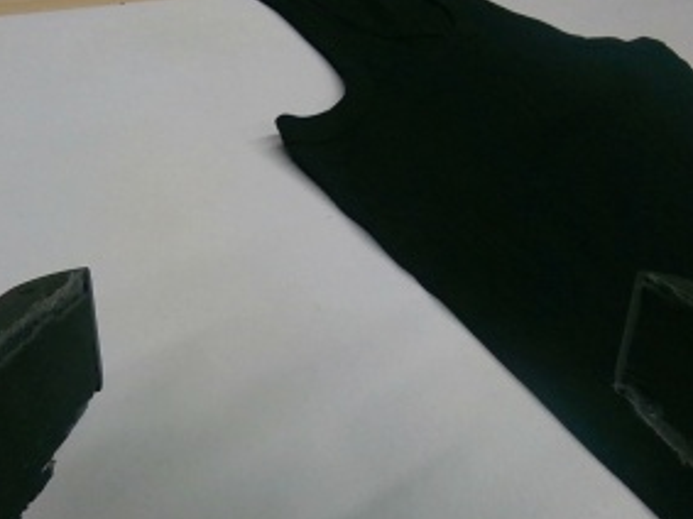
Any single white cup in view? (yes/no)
no

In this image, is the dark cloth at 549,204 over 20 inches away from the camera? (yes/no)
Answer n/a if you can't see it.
no

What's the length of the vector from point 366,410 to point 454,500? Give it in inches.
about 1.5 inches

